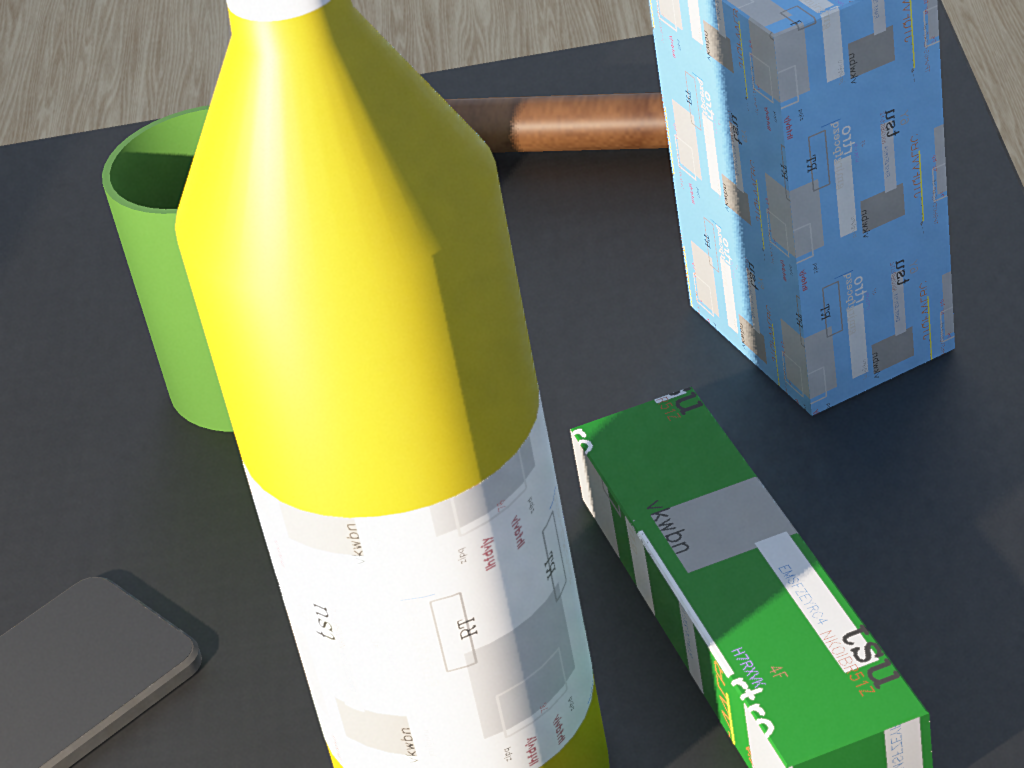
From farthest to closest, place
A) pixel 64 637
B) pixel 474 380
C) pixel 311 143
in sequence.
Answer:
1. pixel 64 637
2. pixel 474 380
3. pixel 311 143

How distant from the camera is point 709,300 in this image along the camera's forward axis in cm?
93.5

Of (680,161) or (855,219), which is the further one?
(680,161)

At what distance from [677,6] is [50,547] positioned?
31.5 centimetres

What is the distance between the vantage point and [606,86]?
1.10m

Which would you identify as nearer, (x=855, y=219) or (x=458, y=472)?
(x=458, y=472)

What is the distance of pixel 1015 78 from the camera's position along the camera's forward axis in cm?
216.4

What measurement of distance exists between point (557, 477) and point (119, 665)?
0.584 ft

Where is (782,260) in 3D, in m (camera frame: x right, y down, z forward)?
(0.099, -0.045, 0.856)

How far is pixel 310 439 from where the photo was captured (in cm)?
62.9

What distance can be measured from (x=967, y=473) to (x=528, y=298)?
21.5cm

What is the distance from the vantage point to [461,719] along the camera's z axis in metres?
0.69

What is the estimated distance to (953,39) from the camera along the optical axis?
108.8 centimetres

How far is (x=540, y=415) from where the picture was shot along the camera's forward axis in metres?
0.67

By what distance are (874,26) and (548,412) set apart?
8.12 inches

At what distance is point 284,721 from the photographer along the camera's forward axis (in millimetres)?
807

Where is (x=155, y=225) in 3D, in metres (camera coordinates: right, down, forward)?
(-0.134, -0.060, 0.880)

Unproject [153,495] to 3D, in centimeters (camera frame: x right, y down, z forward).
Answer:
(-14.0, 4.4, 91.5)

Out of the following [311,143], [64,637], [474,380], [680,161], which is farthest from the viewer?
[680,161]

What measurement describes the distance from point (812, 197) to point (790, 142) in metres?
0.03

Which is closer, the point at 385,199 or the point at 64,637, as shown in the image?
the point at 385,199

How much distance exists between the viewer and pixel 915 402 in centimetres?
88.7

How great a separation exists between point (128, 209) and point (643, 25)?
152.0 cm
